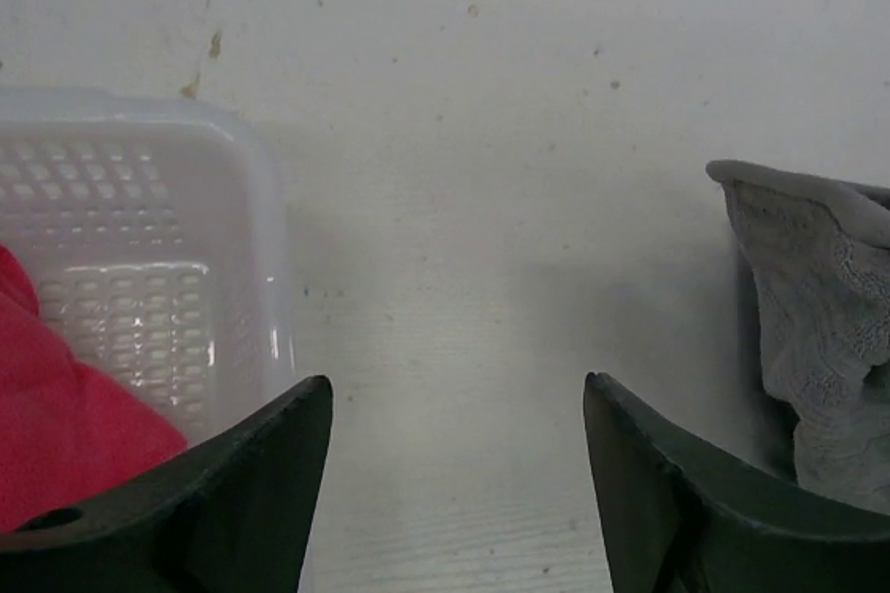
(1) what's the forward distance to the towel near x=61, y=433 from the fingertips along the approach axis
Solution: 41 millimetres more.
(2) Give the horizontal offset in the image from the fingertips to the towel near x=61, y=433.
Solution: 168 millimetres left, more or less.
